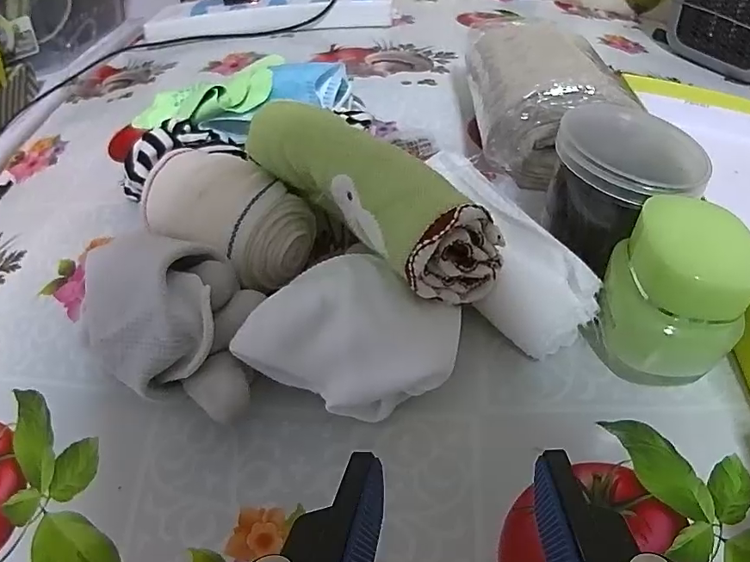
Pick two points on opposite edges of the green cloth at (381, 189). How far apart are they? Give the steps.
Real span ≈ 3.1 cm
Opposite edges: (350, 229), (409, 155)
Span in the image = √((409 − 350)² + (229 − 155)²) = 95 px
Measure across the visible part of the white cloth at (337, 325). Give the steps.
Real span ≈ 6.0 cm
Opposite edges: (279, 291), (438, 385)
Span in the image = √((438 − 279)² + (385 − 291)²) = 185 px
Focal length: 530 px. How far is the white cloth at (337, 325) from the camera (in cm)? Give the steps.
Distance = focal length × real span ÷ span in the image = 530 × 6.0 ÷ 185 = 17.2 cm
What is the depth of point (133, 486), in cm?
15.6
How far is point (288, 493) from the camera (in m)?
0.163
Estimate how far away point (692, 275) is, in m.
0.158
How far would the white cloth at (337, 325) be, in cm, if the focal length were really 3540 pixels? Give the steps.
Distance = focal length × real span ÷ span in the image = 3540 × 6.0 ÷ 185 = 114.8 cm
